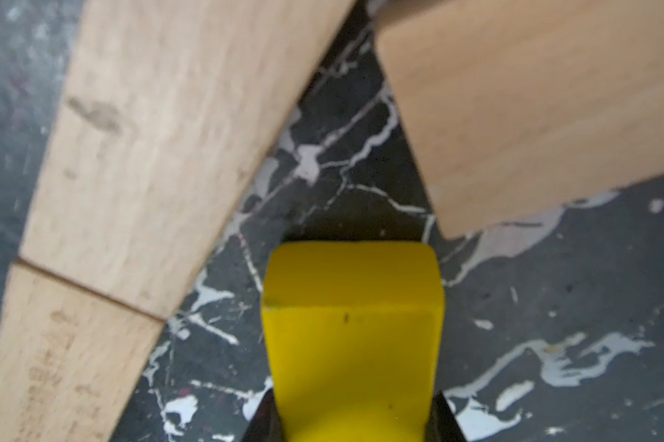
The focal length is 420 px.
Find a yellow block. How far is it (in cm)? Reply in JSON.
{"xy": [350, 299], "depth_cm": 6.7}
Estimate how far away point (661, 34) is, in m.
0.046
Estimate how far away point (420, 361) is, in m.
0.072
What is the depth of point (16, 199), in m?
0.076
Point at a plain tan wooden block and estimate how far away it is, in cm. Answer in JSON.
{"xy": [74, 345], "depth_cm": 7.3}
